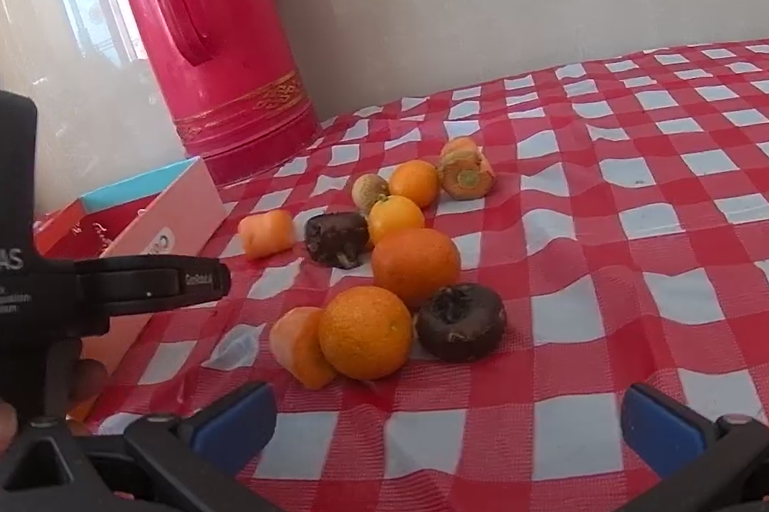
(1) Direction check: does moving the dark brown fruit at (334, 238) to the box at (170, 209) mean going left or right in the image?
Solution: left
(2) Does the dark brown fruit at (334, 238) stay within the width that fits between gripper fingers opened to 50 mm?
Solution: yep
